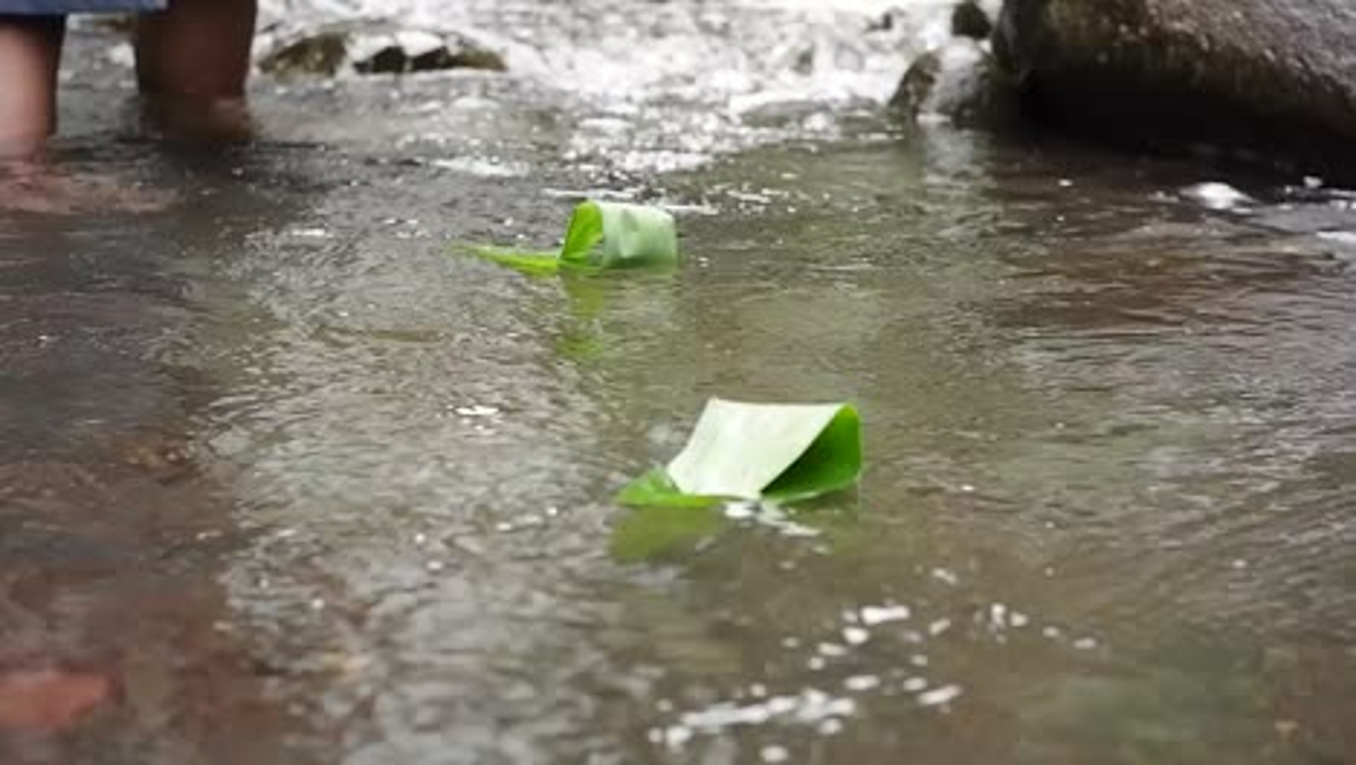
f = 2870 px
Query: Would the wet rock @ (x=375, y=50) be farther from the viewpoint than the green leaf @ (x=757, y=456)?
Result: Yes
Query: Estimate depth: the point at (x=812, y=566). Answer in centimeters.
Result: 151.1 cm
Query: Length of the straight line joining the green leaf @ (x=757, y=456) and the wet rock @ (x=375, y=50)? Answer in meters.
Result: 2.030 m
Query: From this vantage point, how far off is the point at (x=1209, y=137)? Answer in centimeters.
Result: 279.8 cm
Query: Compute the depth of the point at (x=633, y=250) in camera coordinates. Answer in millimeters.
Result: 2043 mm
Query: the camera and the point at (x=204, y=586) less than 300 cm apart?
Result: Yes
